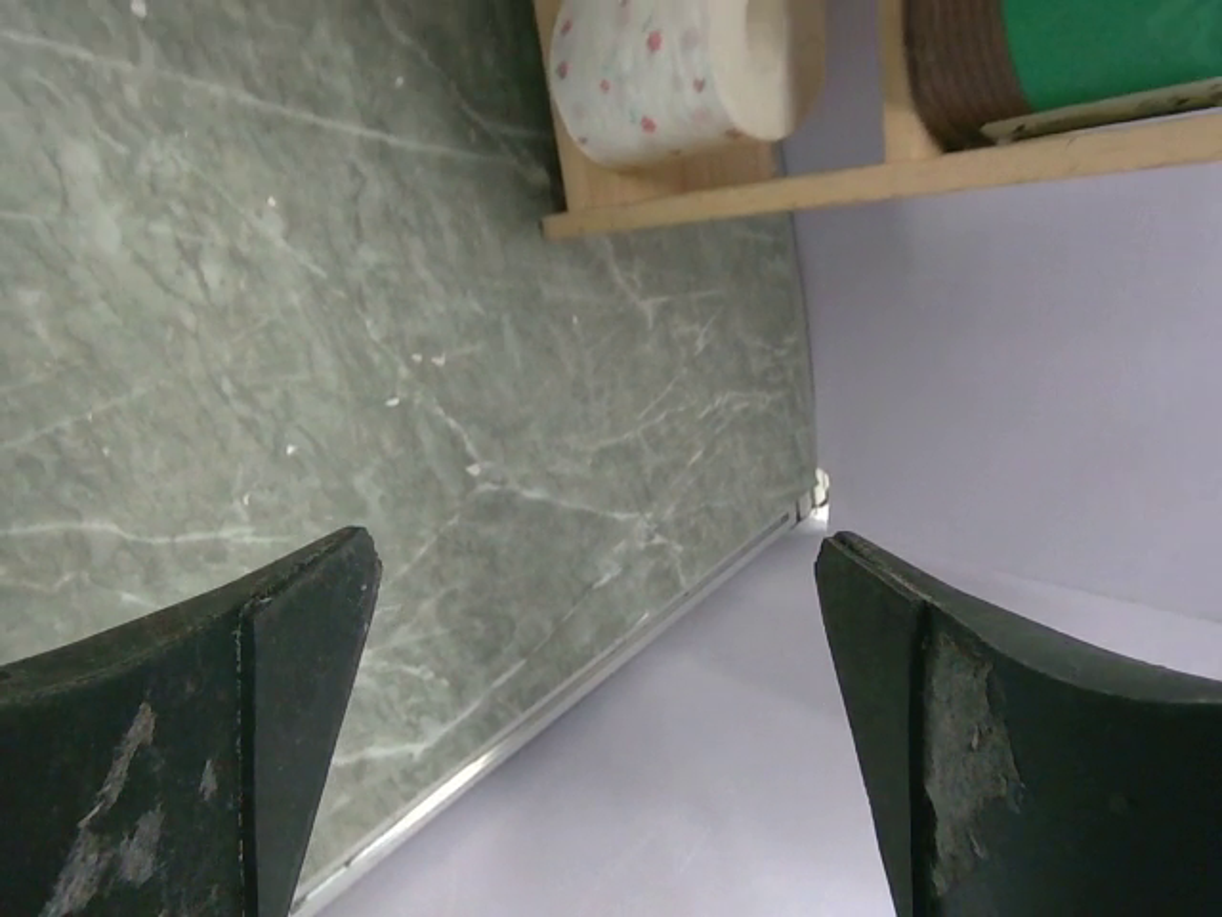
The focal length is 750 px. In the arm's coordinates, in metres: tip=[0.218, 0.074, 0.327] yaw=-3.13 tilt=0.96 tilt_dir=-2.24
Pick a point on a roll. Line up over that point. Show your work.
Roll: at (655, 81)
Spot straight below the gripper: (198, 396)
Offset right in the picture: about 0.189 m
Offset up in the picture: about 0.159 m
Picture right, in the arm's axes = (cos(yaw), sin(yaw)) = (cos(-3.13), sin(-3.13)) = (-1.000, -0.012)
Picture up, in the arm's axes = (-sin(yaw), cos(yaw)) = (0.012, -1.000)
Move = offset right * picture right + offset up * picture up = 0.189 * (-1.000, -0.012) + 0.159 * (0.012, -1.000) = (-0.187, -0.161) m
Goal = tip + move = (0.218, 0.074) + (-0.187, -0.161) = (0.031, -0.087) m
Length of the move = sqrt((-0.187)^2 + (-0.161)^2) = 0.247 m
Lined up to begin with (within 0.02 m)? 0.247 >= 0.02, so no
